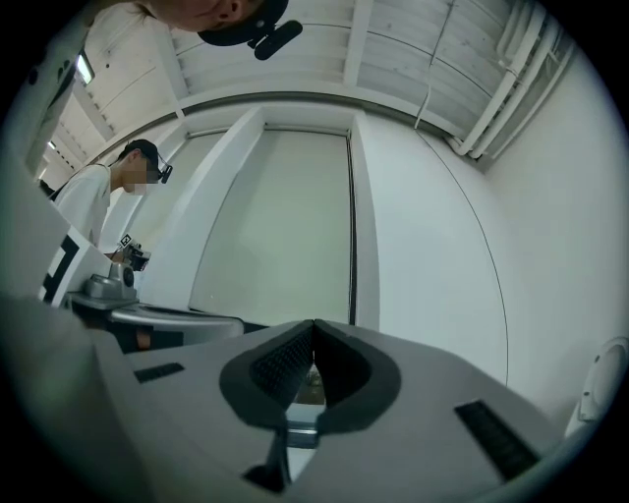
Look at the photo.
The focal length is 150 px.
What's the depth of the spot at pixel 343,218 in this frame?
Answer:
around 0.743 metres
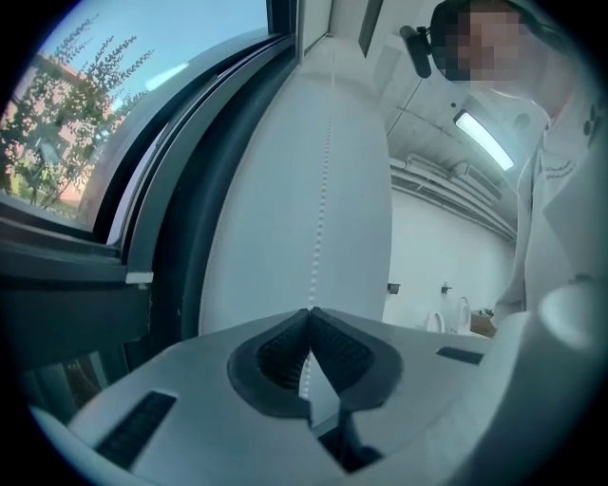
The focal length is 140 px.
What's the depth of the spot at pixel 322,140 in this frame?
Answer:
around 0.192 metres
